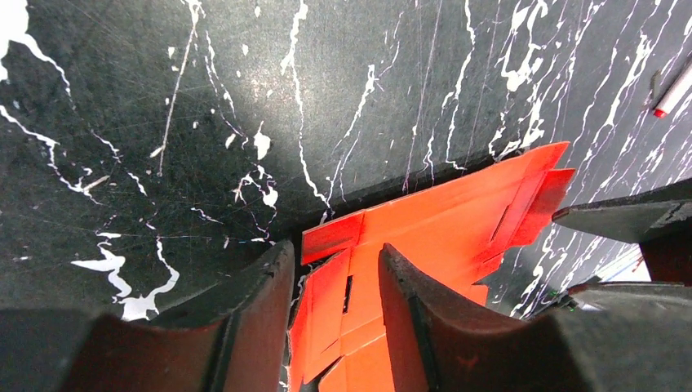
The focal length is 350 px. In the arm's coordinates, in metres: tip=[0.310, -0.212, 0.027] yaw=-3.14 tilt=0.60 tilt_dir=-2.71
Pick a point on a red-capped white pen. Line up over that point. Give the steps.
Red-capped white pen: at (673, 98)
Where the gripper would land: (329, 236)
Gap right in the picture ≈ 0.321 m
Gap up in the picture ≈ 0.001 m
Picture right, in the arm's axes = (cos(yaw), sin(yaw)) = (cos(-3.14), sin(-3.14)) = (-1.000, -0.002)
Picture up, in the arm's axes = (-sin(yaw), cos(yaw)) = (0.002, -1.000)
Move = gap right · picture right + gap up · picture up = 0.321 · (-1.000, -0.002) + 0.001 · (0.002, -1.000) = (-0.321, -0.002) m
Goal = tip + move = (0.310, -0.212) + (-0.321, -0.002) = (-0.011, -0.214) m
Length of the move = √((-0.321)² + (-0.002)²) = 0.321 m
Lined up before moving (within 0.02 m)? 0.321 ≥ 0.02, so no
